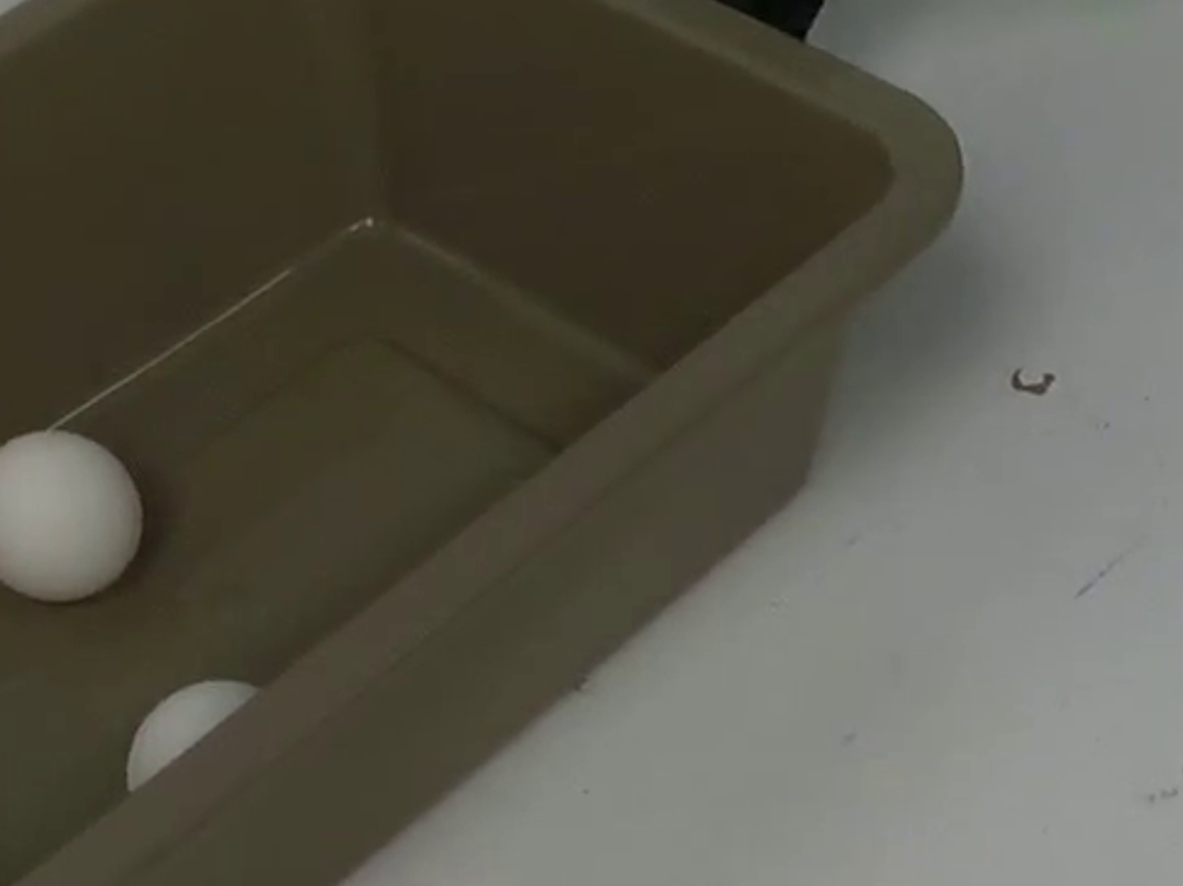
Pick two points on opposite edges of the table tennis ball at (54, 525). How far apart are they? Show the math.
Physical size: about 4.0 cm
Opposite edges: (54, 433), (54, 601)
Size in the image = 601 - 433 = 168 px
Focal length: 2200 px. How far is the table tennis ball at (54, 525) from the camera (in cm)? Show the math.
Depth = focal length * physical size / size in the image = 2200 * 4.0 / 168 = 52.4 cm
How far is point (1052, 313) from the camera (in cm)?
58.4
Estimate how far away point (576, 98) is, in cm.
54.1
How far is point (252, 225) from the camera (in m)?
0.595
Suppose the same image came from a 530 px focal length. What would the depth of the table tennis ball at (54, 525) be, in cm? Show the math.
Depth = focal length * physical size / size in the image = 530 * 4.0 / 168 = 12.6 cm
